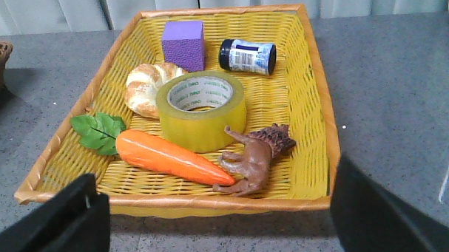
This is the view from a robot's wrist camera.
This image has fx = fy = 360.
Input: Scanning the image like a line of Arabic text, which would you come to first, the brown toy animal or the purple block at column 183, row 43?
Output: The brown toy animal
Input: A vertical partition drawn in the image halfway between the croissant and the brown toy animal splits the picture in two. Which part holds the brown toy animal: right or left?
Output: Right
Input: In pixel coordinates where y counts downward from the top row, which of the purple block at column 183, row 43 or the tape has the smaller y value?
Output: The purple block
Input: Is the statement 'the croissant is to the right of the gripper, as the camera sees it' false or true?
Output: False
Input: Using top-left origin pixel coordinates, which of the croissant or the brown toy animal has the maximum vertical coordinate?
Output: The brown toy animal
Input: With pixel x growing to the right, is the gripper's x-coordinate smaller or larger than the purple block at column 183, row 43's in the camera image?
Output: Larger
